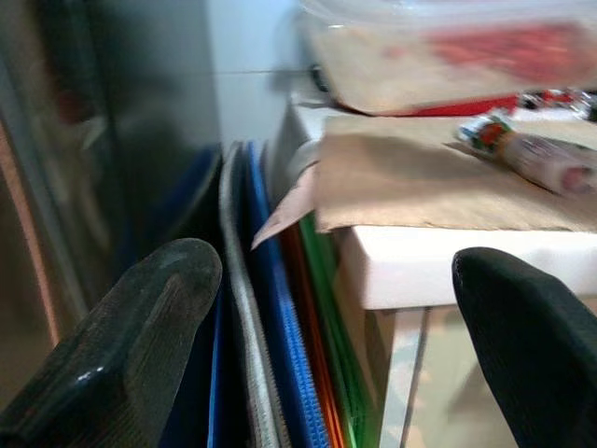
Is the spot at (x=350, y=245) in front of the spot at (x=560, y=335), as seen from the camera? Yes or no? No
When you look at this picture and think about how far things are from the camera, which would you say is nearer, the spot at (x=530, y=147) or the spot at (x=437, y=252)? spot at (x=437, y=252)
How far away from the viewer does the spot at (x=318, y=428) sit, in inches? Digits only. 7.7
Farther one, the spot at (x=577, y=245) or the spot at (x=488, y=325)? spot at (x=577, y=245)
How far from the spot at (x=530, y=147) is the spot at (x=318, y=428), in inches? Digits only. 9.4
